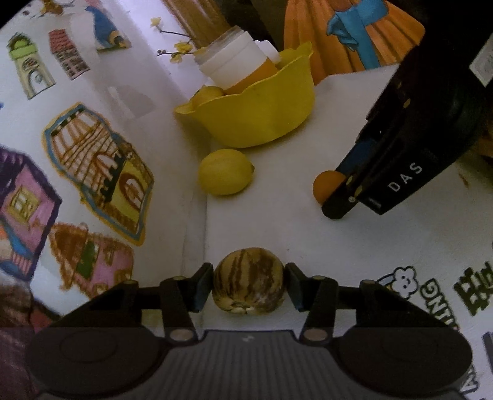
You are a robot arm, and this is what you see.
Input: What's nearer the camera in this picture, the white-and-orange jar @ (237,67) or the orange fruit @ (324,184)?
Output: The orange fruit.
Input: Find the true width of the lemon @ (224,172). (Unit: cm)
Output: 6 cm.
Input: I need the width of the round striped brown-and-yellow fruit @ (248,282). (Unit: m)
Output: 0.04 m.
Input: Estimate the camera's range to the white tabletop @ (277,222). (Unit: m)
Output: 0.21 m.
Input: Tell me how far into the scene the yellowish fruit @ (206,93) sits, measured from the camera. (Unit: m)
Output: 0.28 m.
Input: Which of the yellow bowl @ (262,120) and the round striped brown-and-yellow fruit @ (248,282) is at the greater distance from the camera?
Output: The yellow bowl.
